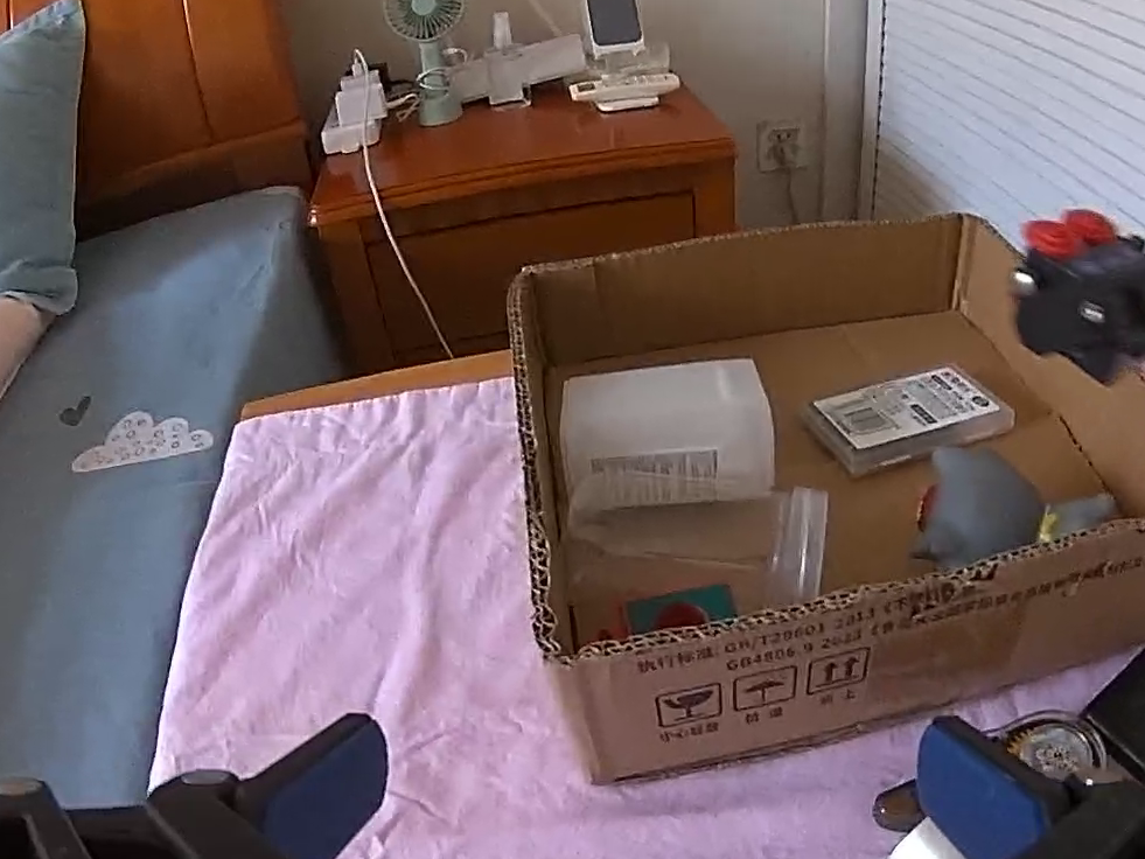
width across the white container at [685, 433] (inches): 3
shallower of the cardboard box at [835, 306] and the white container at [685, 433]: white container
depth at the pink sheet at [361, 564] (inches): 15
